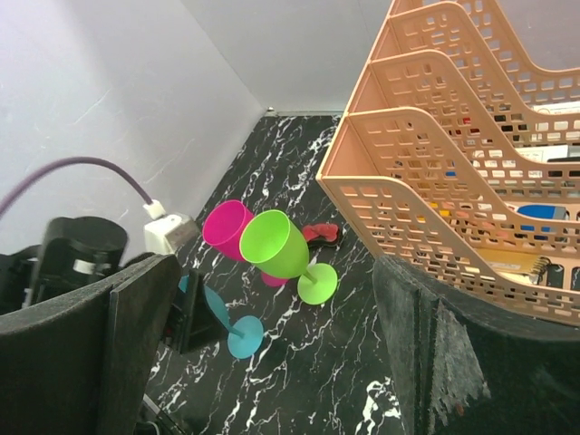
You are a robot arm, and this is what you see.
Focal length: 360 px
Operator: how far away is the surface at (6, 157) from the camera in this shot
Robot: It's 0.622 m away.
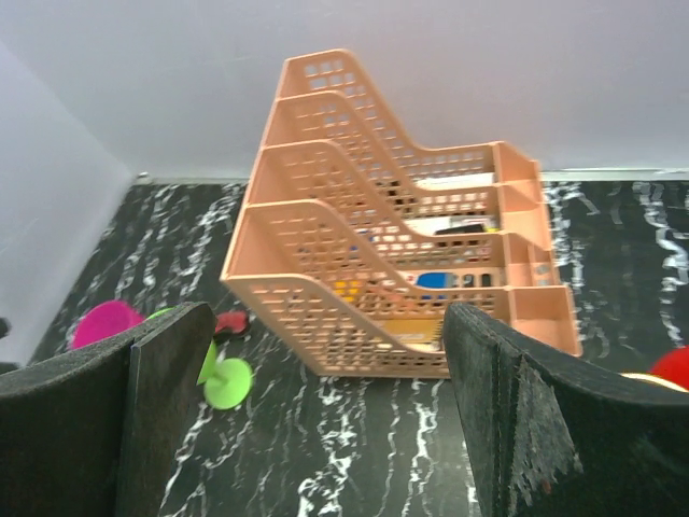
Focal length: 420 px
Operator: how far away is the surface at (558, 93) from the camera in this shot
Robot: It's 0.571 m away.
